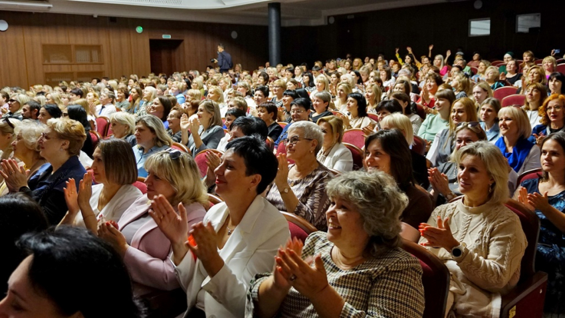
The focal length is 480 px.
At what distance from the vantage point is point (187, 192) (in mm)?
2445

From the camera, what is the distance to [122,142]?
2.87 metres

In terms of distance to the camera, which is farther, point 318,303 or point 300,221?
point 300,221

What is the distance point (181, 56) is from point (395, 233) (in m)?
17.2

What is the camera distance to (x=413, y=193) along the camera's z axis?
264cm

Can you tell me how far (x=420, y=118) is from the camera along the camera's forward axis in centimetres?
568

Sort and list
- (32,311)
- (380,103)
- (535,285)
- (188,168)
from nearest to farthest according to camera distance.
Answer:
(32,311), (535,285), (188,168), (380,103)

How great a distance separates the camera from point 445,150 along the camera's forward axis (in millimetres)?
4402

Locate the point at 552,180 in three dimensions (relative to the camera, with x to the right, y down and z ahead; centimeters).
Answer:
(152, 12, 272)

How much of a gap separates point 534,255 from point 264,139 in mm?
2532

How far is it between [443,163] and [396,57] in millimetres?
13563

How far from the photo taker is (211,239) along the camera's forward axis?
5.53 ft

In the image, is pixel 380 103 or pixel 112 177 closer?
pixel 112 177

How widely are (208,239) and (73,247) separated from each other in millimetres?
648

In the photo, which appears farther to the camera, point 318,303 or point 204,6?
point 204,6

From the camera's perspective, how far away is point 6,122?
13.4 ft

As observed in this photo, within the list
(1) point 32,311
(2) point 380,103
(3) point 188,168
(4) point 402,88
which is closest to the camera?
(1) point 32,311

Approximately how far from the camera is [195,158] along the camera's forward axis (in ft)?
13.9

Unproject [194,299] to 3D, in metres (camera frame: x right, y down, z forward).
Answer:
(-0.36, 0.58, 1.98)

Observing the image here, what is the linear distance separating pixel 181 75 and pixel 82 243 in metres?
12.2

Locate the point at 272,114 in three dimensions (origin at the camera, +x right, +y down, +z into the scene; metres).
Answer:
(-0.12, -0.50, 5.50)

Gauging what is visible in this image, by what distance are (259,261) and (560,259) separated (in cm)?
153

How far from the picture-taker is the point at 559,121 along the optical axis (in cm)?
432
